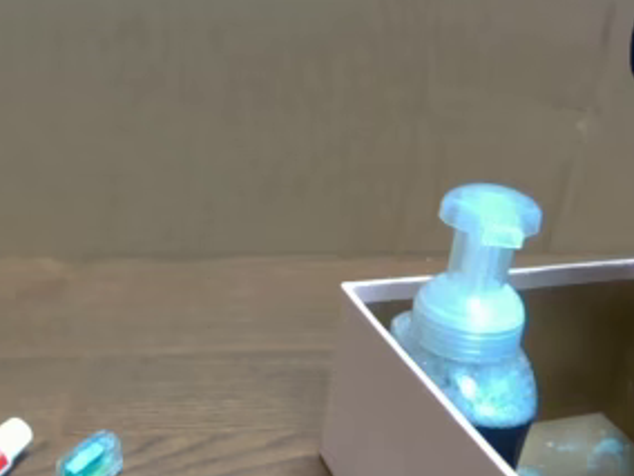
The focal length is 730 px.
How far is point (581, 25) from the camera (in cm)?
55.9
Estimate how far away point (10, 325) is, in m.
0.507
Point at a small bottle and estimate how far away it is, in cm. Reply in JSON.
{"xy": [460, 329], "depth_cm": 27.7}
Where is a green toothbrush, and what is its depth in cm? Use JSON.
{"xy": [88, 465], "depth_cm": 35.1}
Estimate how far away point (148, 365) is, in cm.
46.6
